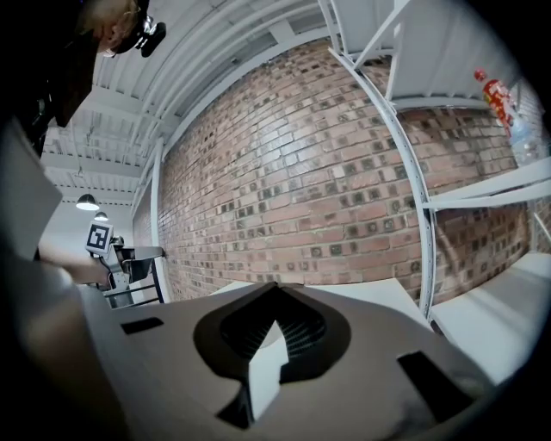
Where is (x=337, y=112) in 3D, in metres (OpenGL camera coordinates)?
(0.281, 0.489, -0.470)

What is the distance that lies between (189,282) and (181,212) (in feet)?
2.268

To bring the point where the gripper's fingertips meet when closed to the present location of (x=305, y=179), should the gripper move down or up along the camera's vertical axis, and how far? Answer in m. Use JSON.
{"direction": "up", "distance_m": 0.222}

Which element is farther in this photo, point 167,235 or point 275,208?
point 167,235

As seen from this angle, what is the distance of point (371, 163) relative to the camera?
0.418 m

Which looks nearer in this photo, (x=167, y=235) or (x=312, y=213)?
(x=312, y=213)

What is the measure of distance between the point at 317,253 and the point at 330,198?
9.20 inches

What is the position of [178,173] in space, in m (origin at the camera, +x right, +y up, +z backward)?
(-1.078, 0.493, -1.198)

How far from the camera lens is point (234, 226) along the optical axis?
74.3 cm

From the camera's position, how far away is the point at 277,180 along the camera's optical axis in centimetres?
61.3

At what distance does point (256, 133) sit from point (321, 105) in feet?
1.281

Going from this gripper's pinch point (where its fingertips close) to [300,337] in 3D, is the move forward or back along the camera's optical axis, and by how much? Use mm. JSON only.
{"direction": "back", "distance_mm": 37}

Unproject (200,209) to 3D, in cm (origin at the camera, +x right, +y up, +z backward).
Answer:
(-59.6, 6.6, -93.4)

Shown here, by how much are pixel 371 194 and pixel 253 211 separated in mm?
546

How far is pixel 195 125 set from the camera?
1.089m

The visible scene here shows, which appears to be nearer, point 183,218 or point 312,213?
point 312,213

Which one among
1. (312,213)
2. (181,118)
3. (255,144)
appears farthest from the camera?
(181,118)

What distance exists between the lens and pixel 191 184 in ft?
3.348

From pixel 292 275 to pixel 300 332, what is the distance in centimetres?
53.6

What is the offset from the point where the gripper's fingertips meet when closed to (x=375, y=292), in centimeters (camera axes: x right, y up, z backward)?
(34.2, -19.7, -23.2)

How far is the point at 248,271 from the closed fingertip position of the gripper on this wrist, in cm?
65.4

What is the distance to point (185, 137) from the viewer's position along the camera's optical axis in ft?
3.886

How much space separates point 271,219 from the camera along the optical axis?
24.61 inches

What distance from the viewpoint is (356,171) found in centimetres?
44.7

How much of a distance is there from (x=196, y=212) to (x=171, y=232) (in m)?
0.672

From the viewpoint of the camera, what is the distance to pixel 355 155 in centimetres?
44.5

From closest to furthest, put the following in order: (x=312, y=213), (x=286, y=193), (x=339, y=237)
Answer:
(x=339, y=237), (x=312, y=213), (x=286, y=193)
